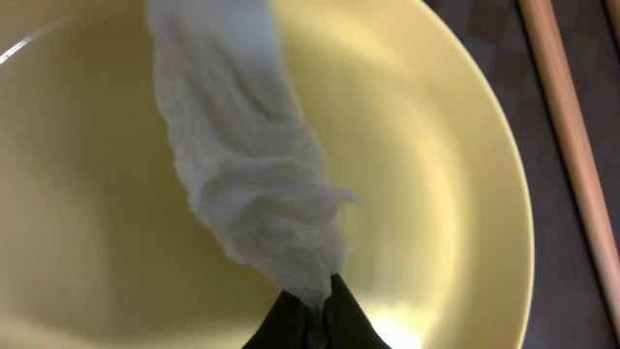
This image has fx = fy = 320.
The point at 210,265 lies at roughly 96 millimetres from the camera.
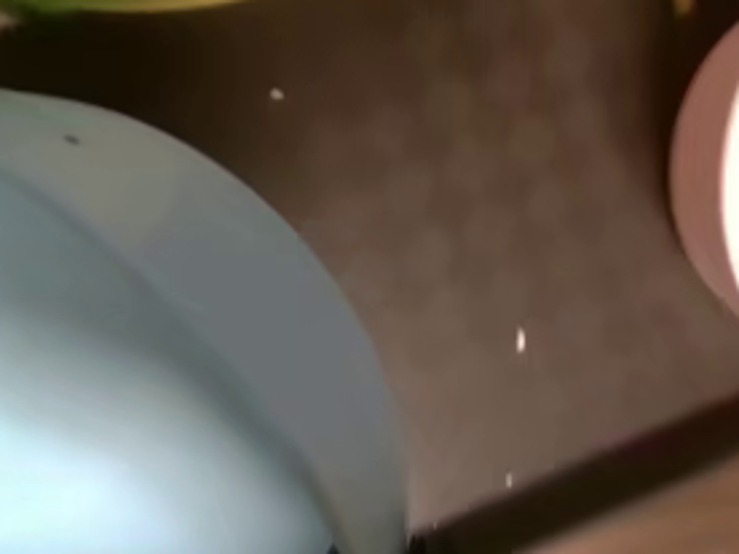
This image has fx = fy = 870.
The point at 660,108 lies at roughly 238 millimetres from the camera.
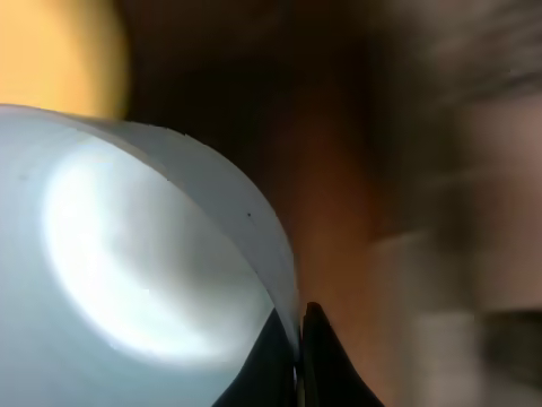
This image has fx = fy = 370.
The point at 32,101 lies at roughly 233 millimetres from the camera.
